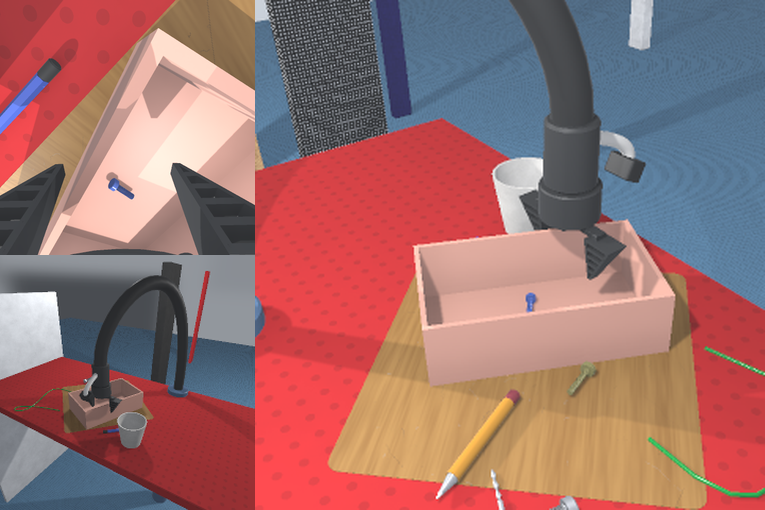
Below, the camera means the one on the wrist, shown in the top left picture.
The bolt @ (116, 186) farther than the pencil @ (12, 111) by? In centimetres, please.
3.2
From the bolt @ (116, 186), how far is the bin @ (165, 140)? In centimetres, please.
6.4
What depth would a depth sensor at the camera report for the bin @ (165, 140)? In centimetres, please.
13.4
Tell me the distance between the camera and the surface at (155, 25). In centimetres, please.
9.8
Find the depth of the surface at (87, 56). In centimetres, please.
10.5
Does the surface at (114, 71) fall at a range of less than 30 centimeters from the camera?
Yes
